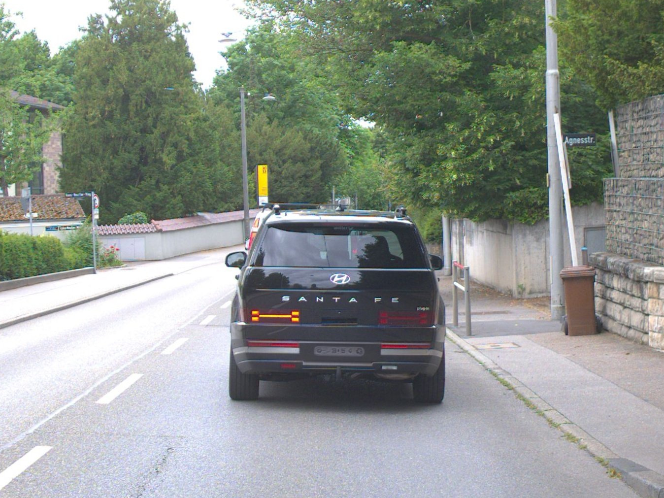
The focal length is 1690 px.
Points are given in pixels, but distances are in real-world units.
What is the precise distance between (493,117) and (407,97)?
6.97ft

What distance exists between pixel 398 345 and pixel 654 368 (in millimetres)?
4956

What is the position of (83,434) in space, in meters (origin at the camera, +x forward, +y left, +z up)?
(12.47, 1.84, -1.37)

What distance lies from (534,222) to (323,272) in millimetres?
19633

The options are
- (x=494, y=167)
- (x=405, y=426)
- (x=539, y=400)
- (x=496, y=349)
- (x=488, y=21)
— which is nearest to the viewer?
(x=405, y=426)

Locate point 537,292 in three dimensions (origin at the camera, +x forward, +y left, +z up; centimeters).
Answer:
(3299, -400, -84)

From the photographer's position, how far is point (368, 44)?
37430 mm

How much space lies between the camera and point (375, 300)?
13742mm

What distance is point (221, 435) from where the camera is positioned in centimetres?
1272

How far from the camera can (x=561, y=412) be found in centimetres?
1439

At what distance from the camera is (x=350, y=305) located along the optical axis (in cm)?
1372

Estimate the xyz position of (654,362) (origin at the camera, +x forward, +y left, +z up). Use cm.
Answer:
(1832, -348, -122)

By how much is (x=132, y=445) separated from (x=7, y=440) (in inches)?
37.9

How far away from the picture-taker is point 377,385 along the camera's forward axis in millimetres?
14354

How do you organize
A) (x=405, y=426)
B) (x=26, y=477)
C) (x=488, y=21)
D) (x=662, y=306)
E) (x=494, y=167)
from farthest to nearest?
1. (x=488, y=21)
2. (x=494, y=167)
3. (x=662, y=306)
4. (x=405, y=426)
5. (x=26, y=477)

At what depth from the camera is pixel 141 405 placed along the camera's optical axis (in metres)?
14.6

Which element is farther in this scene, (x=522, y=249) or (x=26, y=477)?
(x=522, y=249)

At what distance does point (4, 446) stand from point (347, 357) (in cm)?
322

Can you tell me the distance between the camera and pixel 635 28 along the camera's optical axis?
22759 millimetres

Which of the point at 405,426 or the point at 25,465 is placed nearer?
the point at 25,465

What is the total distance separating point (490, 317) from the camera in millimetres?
28209

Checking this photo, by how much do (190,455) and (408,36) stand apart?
22.8 meters

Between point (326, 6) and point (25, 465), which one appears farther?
point (326, 6)
